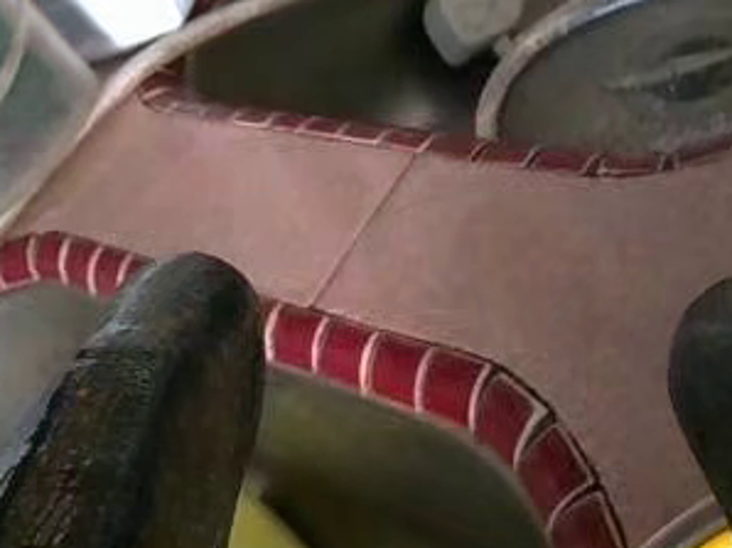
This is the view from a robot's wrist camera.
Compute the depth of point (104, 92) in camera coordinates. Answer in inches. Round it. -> Around 17 in.
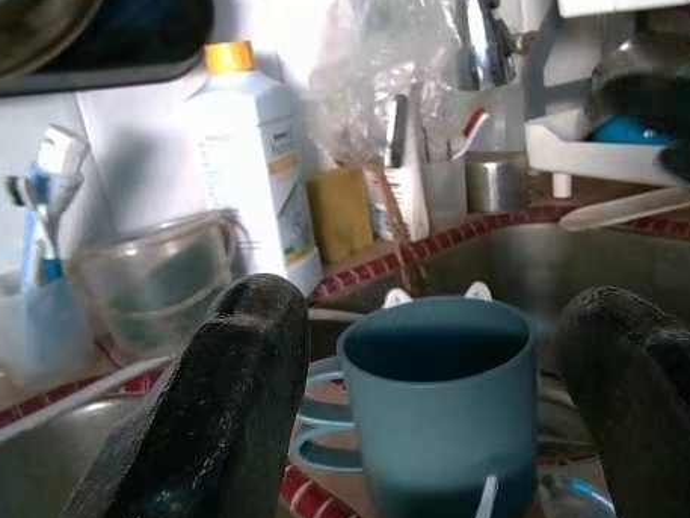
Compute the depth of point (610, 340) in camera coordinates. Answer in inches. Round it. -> Around 3 in.
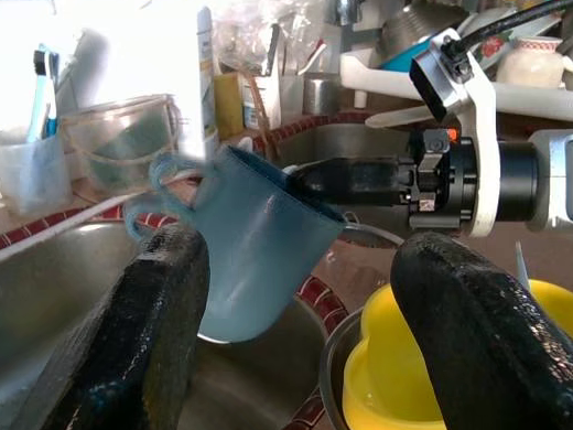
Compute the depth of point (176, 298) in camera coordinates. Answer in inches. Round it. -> Around 3 in.
